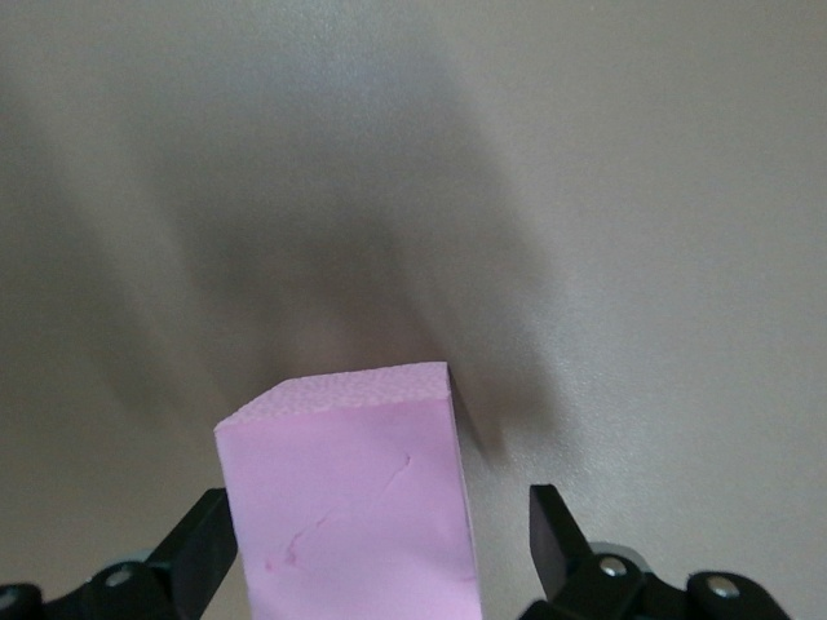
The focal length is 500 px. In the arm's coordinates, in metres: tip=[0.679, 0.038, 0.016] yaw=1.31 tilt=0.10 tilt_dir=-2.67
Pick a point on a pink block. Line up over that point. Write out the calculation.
Pink block: at (343, 472)
Spot straight below the gripper: (383, 493)
Offset right in the picture: about -0.005 m
Offset up in the picture: about 0.022 m
Picture right, in the arm's axes = (cos(yaw), sin(yaw)) = (cos(1.31), sin(1.31)) = (0.258, 0.966)
Picture up, in the arm's axes = (-sin(yaw), cos(yaw)) = (-0.966, 0.258)
Move = offset right * picture right + offset up * picture up = -0.005 * (0.258, 0.966) + 0.022 * (-0.966, 0.258) = (-0.023, 0.001) m
Target = tip + move = (0.679, 0.038) + (-0.023, 0.001) = (0.656, 0.039) m
Length of the move = sqrt((-0.023)^2 + 0.001^2) = 0.023 m
Lined up already (within 0.02 m)? 0.023 >= 0.02, so no
